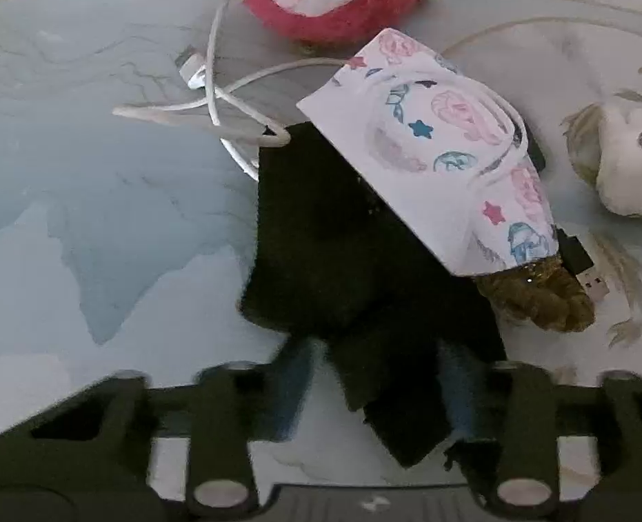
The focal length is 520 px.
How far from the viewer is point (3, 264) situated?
0.669 feet

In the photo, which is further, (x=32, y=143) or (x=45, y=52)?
(x=45, y=52)

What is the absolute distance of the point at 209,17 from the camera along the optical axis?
0.852ft

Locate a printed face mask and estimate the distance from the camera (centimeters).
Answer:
(434,145), 16.8 centimeters

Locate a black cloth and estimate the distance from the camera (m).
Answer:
[323, 241], 0.165 m

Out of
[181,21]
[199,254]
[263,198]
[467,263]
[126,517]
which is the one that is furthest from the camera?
[181,21]

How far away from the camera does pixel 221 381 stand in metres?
0.098

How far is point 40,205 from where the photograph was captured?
0.707 feet

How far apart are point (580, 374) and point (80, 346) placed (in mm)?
189

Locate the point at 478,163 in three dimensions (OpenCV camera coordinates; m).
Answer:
(0.054, -0.033, 0.169)

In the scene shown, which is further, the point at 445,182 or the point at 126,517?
the point at 445,182

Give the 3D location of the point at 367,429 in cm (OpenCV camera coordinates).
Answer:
(1.5, 5.7, 16.8)

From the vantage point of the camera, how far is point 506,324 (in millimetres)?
177

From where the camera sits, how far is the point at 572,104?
8.62 inches

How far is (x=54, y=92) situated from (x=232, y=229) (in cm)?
14.5

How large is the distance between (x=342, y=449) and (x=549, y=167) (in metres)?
0.144

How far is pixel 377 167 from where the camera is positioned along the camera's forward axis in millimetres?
160

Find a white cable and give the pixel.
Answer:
(213, 103)

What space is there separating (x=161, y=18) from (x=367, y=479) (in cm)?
25.7

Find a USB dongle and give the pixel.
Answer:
(582, 265)

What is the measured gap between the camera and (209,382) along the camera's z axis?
98 mm
